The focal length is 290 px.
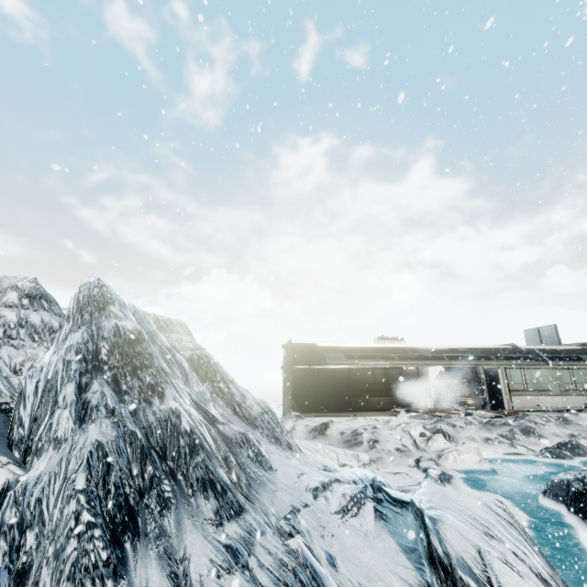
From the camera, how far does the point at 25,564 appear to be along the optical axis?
3029mm

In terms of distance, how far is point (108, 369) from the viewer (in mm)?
5043

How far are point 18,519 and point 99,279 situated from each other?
4712 millimetres

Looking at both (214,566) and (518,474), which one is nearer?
(214,566)

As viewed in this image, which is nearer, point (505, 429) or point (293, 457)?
point (293, 457)

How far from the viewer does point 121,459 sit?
3811 mm

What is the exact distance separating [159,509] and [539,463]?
14578mm

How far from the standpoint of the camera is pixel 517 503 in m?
8.14

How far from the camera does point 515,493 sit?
29.4 ft

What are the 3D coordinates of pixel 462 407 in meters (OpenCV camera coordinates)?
(11.27, 7.60, 19.55)

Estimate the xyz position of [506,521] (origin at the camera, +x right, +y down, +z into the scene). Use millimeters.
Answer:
(3244, 3467, 4465)

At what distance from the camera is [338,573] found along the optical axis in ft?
12.5

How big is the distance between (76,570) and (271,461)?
3.45m

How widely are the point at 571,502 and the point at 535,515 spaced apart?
94cm

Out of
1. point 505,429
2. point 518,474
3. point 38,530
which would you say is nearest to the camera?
point 38,530

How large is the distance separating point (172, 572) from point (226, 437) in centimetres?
264

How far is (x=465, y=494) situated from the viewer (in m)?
4.66

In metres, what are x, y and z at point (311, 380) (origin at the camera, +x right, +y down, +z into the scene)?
(1.12, 5.41, 18.33)

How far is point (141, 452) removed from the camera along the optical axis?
3.92m

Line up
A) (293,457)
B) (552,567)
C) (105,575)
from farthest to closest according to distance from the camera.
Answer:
(293,457), (552,567), (105,575)

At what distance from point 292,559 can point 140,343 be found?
4169mm

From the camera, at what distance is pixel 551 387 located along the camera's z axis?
1973cm
